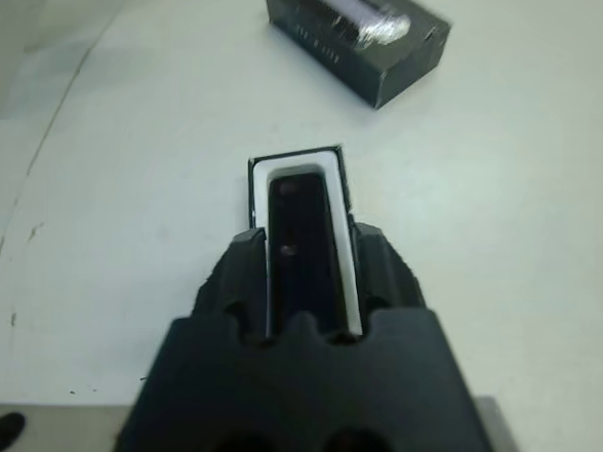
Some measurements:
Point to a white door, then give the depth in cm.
not found

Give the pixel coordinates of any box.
[295, 166]

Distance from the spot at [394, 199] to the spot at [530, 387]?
roughly 10.4 cm

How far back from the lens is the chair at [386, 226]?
not in this picture

